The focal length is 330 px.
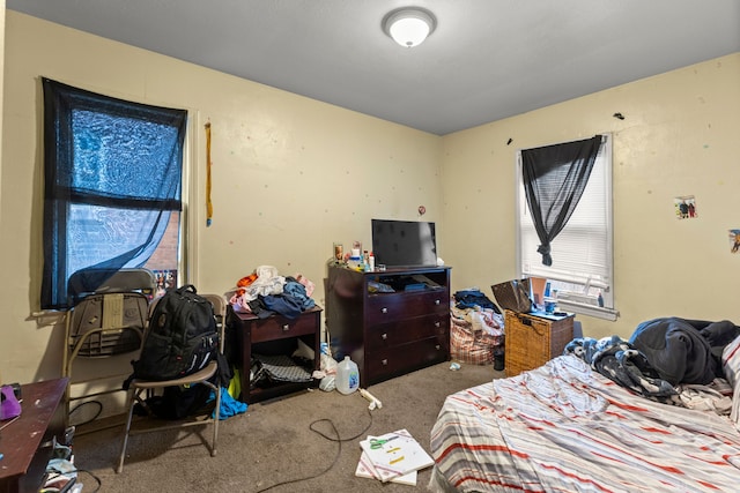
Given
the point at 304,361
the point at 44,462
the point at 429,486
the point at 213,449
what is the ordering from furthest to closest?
the point at 304,361 > the point at 213,449 > the point at 429,486 > the point at 44,462

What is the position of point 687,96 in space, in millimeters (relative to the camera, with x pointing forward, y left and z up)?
(2344, -2255, 1068)

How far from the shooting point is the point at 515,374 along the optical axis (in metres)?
2.75

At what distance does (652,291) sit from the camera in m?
2.54

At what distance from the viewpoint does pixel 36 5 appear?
180 cm

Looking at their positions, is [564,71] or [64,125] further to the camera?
[564,71]

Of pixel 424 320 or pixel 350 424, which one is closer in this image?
pixel 350 424

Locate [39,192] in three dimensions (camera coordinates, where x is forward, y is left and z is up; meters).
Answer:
(1.93, 1.93, 0.32)

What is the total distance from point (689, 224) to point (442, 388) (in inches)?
84.7

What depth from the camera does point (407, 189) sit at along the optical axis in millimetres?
3711

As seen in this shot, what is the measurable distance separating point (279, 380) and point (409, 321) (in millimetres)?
1147

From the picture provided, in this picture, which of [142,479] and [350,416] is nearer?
[142,479]

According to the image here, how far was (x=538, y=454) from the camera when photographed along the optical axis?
1.09m

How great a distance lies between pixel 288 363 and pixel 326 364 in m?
0.31

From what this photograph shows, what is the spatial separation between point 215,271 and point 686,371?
2.84 meters

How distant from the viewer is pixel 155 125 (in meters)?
2.24

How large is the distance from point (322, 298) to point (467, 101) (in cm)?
226

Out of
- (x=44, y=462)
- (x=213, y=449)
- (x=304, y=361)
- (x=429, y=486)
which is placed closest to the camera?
(x=44, y=462)

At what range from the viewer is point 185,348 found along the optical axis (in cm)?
179

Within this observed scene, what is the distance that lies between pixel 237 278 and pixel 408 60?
6.80 ft

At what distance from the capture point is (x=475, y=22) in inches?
74.3

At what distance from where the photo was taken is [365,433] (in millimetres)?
2010

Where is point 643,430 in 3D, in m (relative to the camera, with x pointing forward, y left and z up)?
(1.24, -1.03, -0.69)
